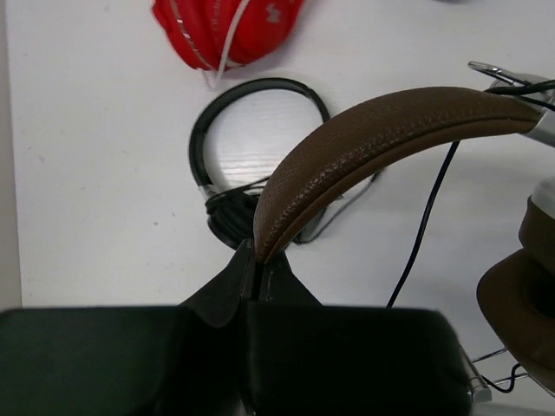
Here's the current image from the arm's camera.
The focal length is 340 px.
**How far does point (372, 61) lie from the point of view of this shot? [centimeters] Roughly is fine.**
Somewhere near 32 cm.

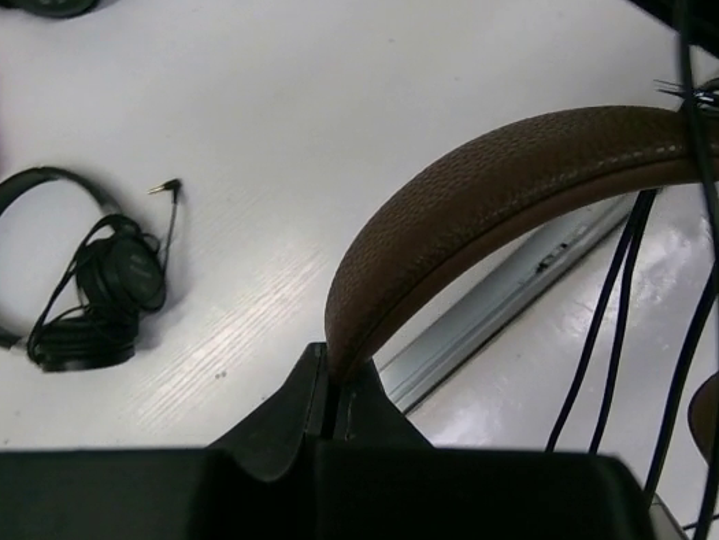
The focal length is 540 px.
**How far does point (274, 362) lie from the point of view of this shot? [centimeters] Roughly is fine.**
Somewhere near 44 cm.

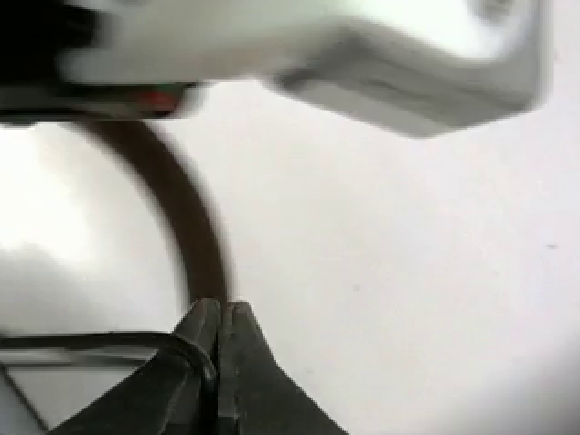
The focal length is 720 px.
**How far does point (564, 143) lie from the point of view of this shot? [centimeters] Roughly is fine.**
Somewhere near 55 cm.

